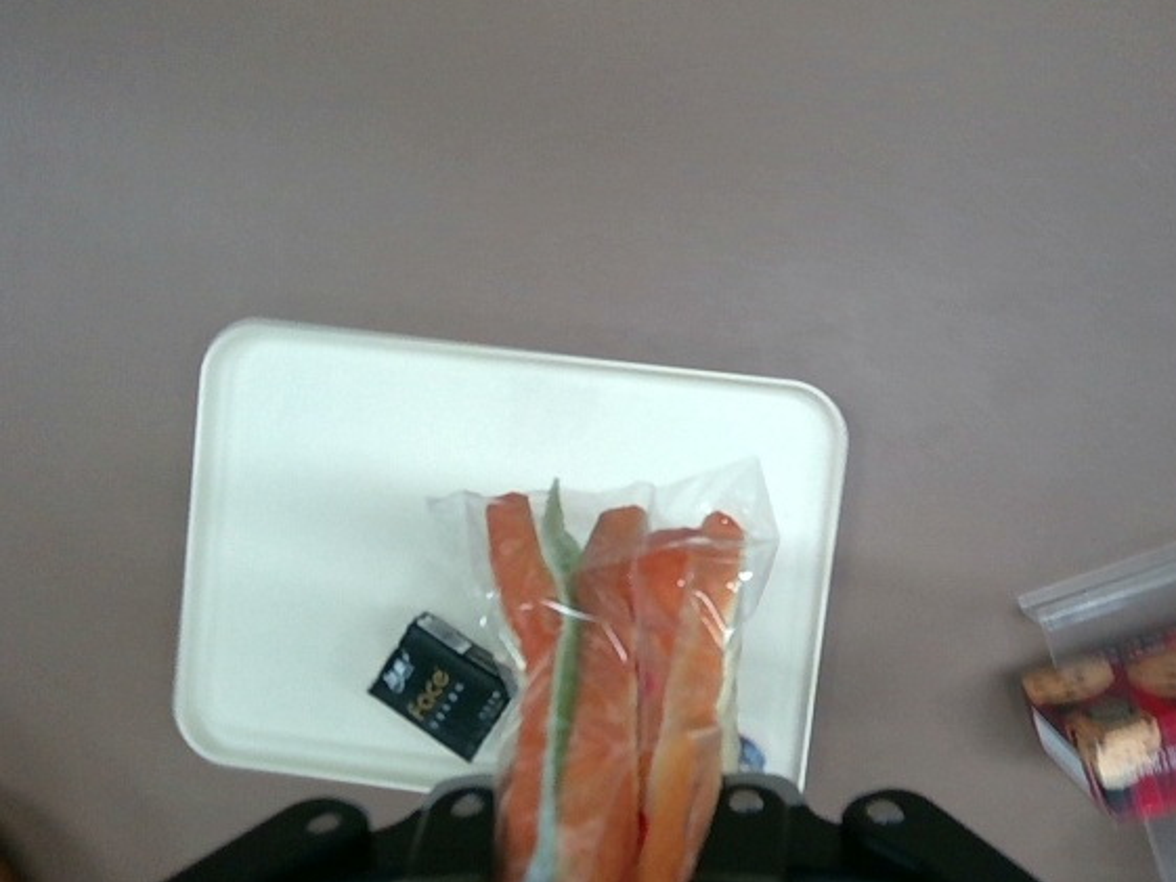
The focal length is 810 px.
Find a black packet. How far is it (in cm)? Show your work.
Location: (445, 684)
Edges: (417, 726), (473, 643)
Apparent size = √((473 − 417)² + (726 − 643)²) = 100 px
True size ≈ 5.6 cm
Depth = focal length × true size / apparent size = 810 × 5.6 / 100 = 45.4 cm
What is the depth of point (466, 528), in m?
0.483
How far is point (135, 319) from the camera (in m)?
0.490
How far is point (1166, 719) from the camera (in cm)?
36.4
